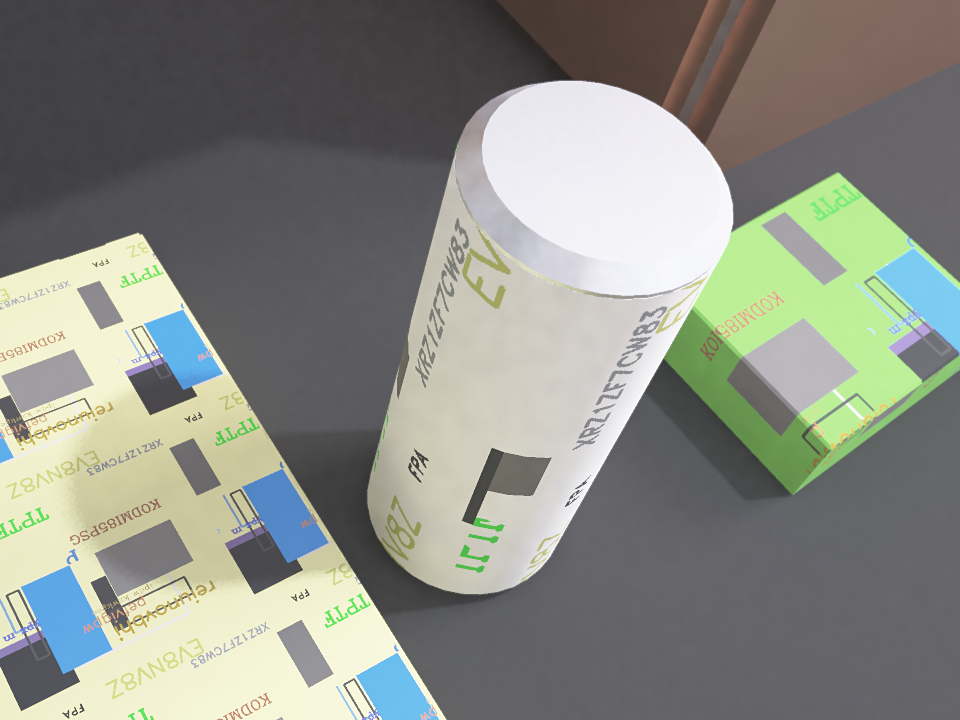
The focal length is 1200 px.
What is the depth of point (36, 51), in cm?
39.0
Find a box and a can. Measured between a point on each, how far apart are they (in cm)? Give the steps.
Box: pixel (818, 330), depth ≈ 35.3 cm
Can: pixel (538, 324), depth ≈ 21.5 cm
Offset in the image plane ≈ 8.9 cm
Depth offset = 35.3 - 21.5 = 13.8 cm
Total distance = √(offset in the image plane² + depth offset²) = √(8.9² + 13.8²) = 16.4 cm
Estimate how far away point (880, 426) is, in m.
0.365
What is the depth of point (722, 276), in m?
0.358
